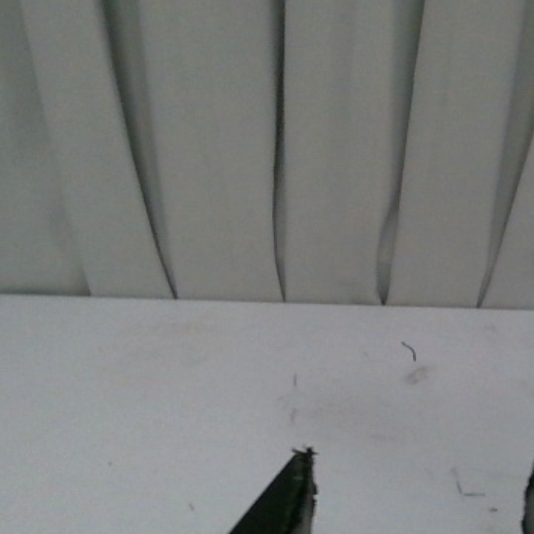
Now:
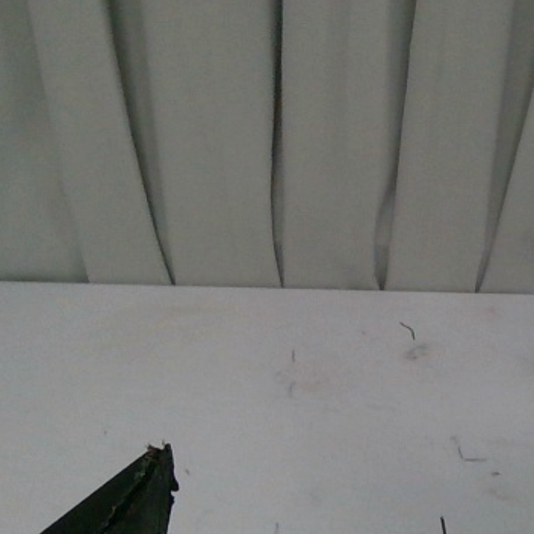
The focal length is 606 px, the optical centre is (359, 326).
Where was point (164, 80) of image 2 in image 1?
[164, 103]
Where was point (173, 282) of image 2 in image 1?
[175, 296]
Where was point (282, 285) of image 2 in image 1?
[284, 300]
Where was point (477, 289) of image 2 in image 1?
[478, 305]
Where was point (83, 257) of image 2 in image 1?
[85, 271]
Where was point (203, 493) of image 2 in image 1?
[208, 531]
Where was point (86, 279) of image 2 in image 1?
[89, 292]
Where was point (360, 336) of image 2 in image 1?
[362, 356]
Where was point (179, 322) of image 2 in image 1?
[181, 341]
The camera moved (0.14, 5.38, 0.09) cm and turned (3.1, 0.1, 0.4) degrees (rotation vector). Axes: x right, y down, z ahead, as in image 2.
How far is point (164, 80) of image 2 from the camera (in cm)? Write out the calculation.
Same point in image 1: (164, 103)
Lens distortion: small
With the camera's turn undone = (164, 103) rotated by (-3.1, -0.1, -0.4) degrees = (165, 141)
Parallax in y = 141 - 80 = 61 px
Pixels from centre = 141 - 326 = -185 px
Depth = (focal length · move down - pixels from centre · move ahead) / parallax = (606 · 5.38 - (-185) · 0.09) / 61 = (3260.28 - (-16.65)) / 61 = 3276.93 / 61 = 53.7 cm
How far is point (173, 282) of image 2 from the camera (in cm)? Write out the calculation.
Same point in image 1: (175, 296)
Lens distortion: small
With the camera's turn undone = (175, 296) rotated by (-3.1, -0.1, -0.4) degrees = (174, 330)
Parallax in y = 330 - 282 = 48 px
Pixels from centre = 330 - 326 = 4 px
Depth = (focal length · move down - pixels from centre · move ahead) / parallax = (606 · 5.38 - 4 · 0.09) / 48 = (3260.28 - 0.36) / 48 = 3259.92 / 48 = 67.9 cm
